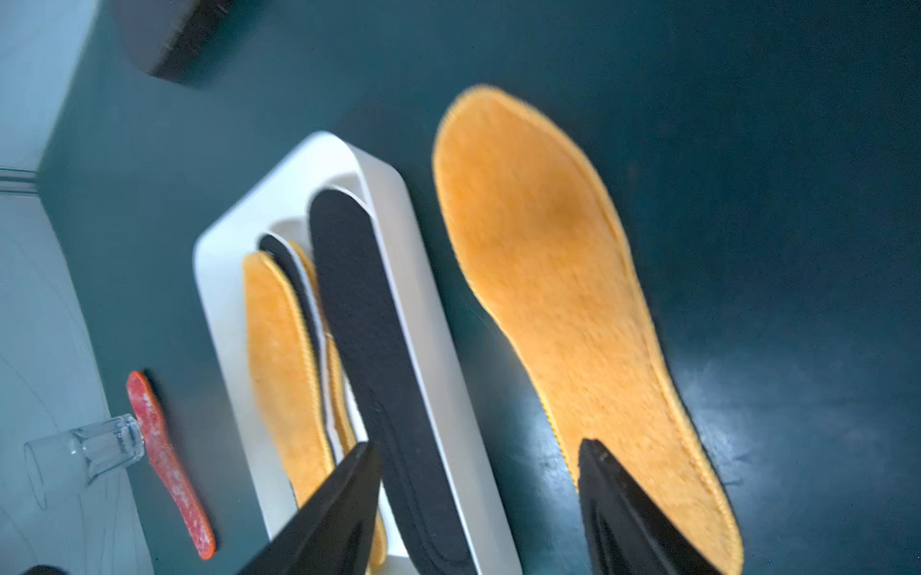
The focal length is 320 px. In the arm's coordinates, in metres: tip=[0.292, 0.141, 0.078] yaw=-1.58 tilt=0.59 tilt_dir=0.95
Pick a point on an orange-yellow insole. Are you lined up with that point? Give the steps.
Orange-yellow insole: at (535, 232)
Where the gripper would land: (545, 380)
Gap right in the image ≈ -0.008 m
Gap up in the image ≈ 0.064 m
Image right, in the arm's axes = (cos(yaw), sin(yaw)) = (cos(-1.58), sin(-1.58)) = (-0.009, -1.000)
Image up, in the arm's axes = (-sin(yaw), cos(yaw)) = (1.000, -0.009)
Move = gap right · image right + gap up · image up = -0.008 · (-0.009, -1.000) + 0.064 · (1.000, -0.009) = (0.064, 0.007) m
Goal = tip + move = (0.292, 0.141) + (0.064, 0.007) = (0.356, 0.148) m
Length of the move = √(0.064² + 0.007²) = 0.064 m
Lined up (within 0.02 m)? 0.064 ≥ 0.02, so no
